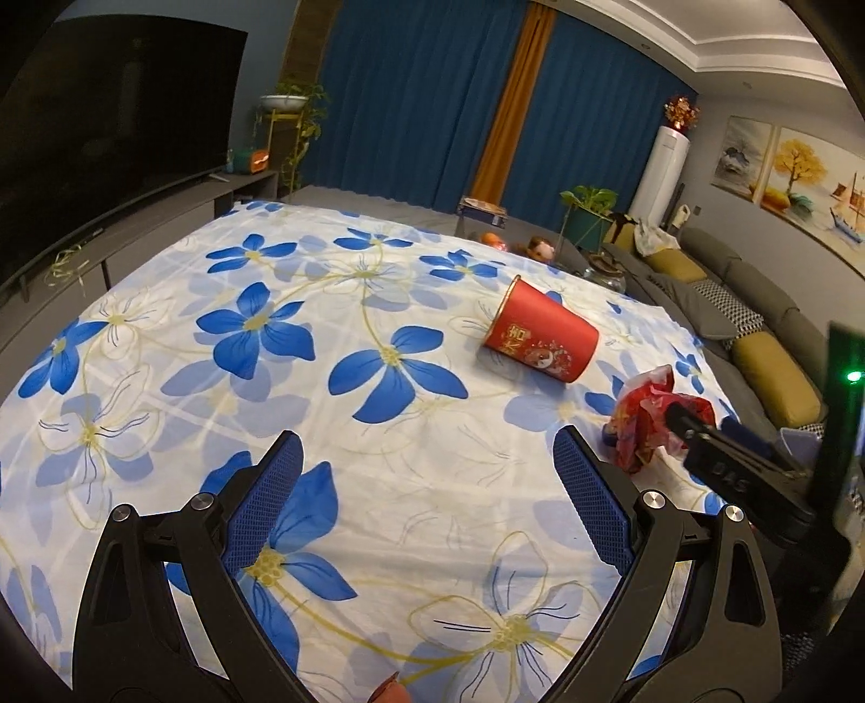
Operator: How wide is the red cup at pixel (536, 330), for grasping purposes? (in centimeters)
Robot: about 5.5 cm
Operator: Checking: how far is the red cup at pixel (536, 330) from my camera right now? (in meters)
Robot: about 0.237 m
